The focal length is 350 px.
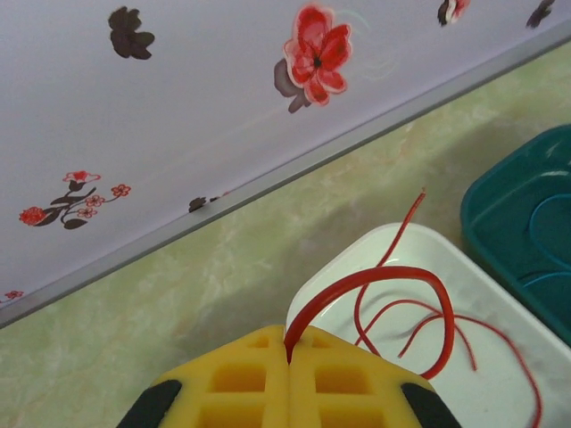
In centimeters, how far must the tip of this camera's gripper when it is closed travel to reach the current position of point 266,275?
30.2

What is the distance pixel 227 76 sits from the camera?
0.330m

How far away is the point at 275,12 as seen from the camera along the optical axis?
29.8 cm

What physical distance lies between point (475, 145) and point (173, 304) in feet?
1.283

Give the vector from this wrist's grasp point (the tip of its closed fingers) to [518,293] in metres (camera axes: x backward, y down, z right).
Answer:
(-0.173, 0.032, 0.179)

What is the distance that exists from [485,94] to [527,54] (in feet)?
0.289

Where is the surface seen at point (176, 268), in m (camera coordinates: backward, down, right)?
(-0.427, 0.067, -0.133)

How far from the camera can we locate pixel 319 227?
0.401m

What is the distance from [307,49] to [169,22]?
13.2 cm

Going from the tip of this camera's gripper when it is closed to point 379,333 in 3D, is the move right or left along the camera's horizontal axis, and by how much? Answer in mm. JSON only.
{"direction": "right", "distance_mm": 90}

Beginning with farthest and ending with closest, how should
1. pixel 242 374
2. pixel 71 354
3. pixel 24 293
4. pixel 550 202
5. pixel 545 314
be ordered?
pixel 24 293, pixel 71 354, pixel 550 202, pixel 545 314, pixel 242 374

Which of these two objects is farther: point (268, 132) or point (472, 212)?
point (268, 132)

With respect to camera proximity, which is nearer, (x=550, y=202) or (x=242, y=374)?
(x=242, y=374)

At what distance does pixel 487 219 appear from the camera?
0.352 meters

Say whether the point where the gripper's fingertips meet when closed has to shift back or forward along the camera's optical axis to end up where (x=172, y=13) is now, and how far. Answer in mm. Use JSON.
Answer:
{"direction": "forward", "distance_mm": 173}

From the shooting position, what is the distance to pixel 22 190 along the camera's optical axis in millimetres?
346

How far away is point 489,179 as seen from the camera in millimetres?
311

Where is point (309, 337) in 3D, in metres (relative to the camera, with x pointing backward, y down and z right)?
(-0.083, 0.029, 0.006)

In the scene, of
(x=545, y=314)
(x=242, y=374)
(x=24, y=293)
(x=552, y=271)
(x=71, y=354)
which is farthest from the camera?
(x=24, y=293)

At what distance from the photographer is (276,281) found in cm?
38.9

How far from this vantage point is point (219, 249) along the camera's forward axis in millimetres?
422

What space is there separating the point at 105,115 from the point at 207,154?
11.6 cm

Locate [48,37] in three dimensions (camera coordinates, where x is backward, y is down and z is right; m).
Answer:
(-0.250, -0.127, -0.171)

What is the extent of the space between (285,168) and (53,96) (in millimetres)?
259

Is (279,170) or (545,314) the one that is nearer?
(545,314)

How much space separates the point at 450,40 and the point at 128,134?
0.369m

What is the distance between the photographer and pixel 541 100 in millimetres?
395
